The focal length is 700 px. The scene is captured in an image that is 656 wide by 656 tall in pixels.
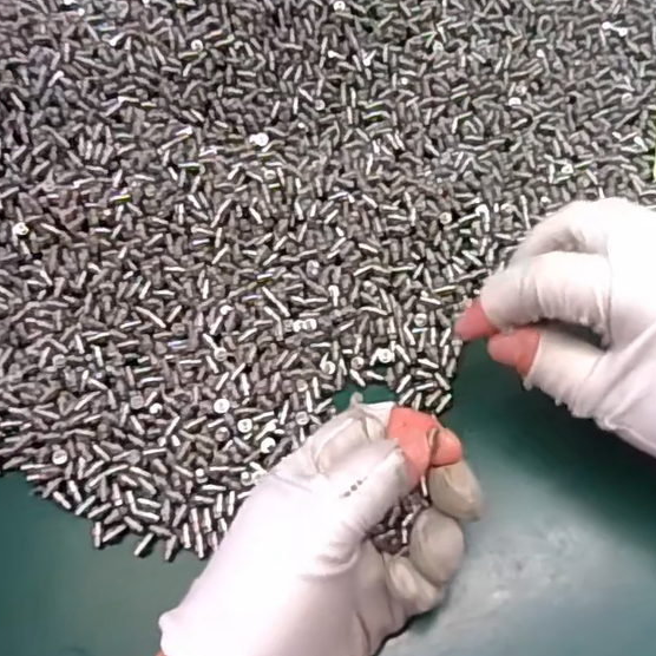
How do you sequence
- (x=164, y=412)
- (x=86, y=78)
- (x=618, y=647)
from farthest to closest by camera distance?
(x=86, y=78) → (x=164, y=412) → (x=618, y=647)

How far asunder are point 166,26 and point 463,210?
0.595 feet

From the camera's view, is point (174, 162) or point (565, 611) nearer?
point (565, 611)

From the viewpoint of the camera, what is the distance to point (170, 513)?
0.30 meters

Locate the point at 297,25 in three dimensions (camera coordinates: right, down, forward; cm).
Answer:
(-1.6, -16.5, 37.7)

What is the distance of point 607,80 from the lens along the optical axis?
1.225 feet

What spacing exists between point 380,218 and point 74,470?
7.02 inches

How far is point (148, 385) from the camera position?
12.76 inches

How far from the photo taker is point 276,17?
1.232 ft

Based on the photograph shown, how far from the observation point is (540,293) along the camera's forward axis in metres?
0.23

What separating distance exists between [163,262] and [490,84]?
0.649 feet

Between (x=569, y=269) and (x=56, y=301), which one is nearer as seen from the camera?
(x=569, y=269)

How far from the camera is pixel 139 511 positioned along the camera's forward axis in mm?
302

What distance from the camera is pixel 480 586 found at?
27.7 centimetres

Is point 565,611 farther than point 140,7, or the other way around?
point 140,7

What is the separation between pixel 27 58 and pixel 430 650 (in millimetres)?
328

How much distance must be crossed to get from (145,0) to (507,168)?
211 mm

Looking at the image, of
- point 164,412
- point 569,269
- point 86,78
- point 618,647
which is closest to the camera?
point 569,269

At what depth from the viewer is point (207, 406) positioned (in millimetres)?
315

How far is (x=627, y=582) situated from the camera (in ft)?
0.88

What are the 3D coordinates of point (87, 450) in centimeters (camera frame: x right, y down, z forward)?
(-10.2, 5.2, 31.5)

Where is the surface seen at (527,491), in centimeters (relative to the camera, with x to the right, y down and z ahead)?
(8.3, 6.7, 28.8)

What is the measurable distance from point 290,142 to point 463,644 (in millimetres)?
251
